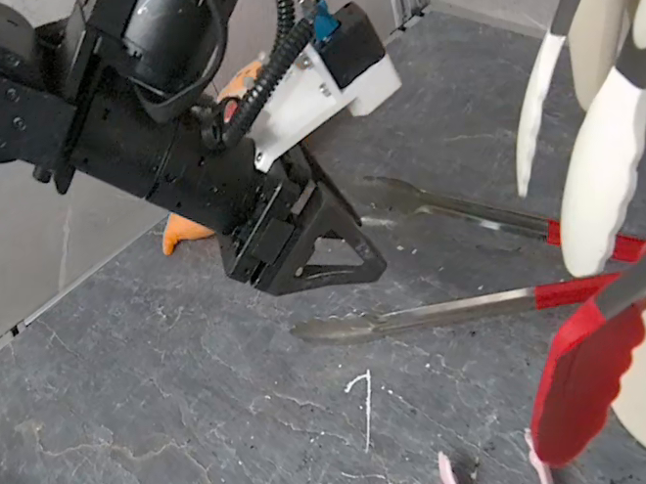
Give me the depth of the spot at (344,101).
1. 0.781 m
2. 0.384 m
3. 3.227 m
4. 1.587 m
2. 0.384 m
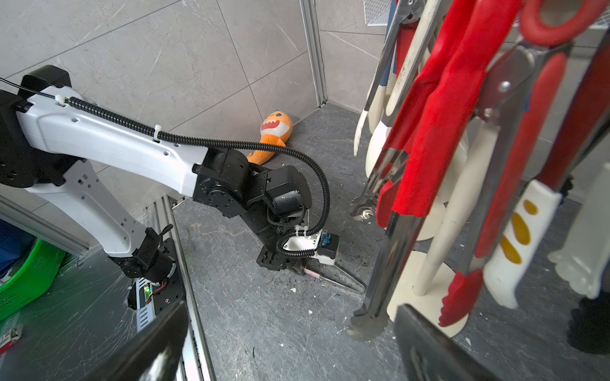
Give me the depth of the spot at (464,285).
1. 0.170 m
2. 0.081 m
1. 0.170 m
